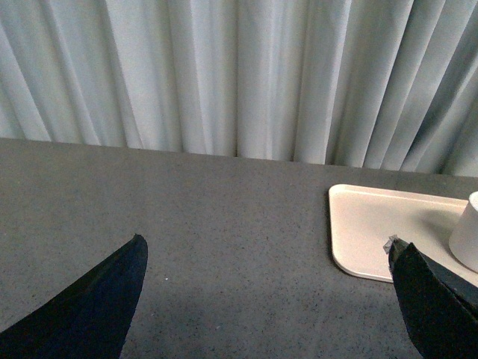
fingertips—the mug located at <466, 239> distance?

~0.430 m

